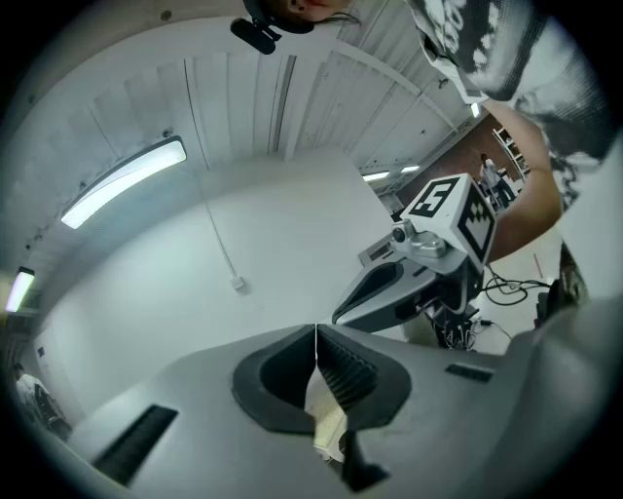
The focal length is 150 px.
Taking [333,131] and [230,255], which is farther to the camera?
[333,131]

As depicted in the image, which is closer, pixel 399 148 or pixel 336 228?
pixel 336 228

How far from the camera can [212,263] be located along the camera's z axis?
41.99 inches

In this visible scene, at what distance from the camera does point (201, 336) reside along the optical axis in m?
0.883

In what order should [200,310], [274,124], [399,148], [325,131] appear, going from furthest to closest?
1. [399,148]
2. [325,131]
3. [274,124]
4. [200,310]

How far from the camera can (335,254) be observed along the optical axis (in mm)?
1402

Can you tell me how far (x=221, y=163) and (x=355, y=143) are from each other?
2.069 metres

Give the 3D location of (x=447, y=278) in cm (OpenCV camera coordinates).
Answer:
(10.5, 2.3, 9.0)

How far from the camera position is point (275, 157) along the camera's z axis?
156.9 centimetres

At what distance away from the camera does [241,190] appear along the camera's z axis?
4.336ft

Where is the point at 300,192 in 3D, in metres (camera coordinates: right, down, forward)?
(-0.126, -0.606, 1.500)

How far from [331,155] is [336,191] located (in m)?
0.670

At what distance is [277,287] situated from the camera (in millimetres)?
1162

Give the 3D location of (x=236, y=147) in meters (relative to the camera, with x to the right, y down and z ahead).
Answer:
(-0.803, -1.077, 1.268)

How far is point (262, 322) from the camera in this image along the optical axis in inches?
41.27

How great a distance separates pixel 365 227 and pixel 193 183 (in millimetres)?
1933

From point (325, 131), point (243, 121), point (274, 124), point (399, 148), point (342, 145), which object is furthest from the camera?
point (399, 148)

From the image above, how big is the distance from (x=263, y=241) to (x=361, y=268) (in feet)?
3.242

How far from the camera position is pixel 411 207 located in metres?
0.156

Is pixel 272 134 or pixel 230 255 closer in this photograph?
pixel 230 255

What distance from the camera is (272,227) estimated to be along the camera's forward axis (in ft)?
4.260

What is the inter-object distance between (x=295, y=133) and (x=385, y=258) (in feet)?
5.384

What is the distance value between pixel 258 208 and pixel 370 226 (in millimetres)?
1242
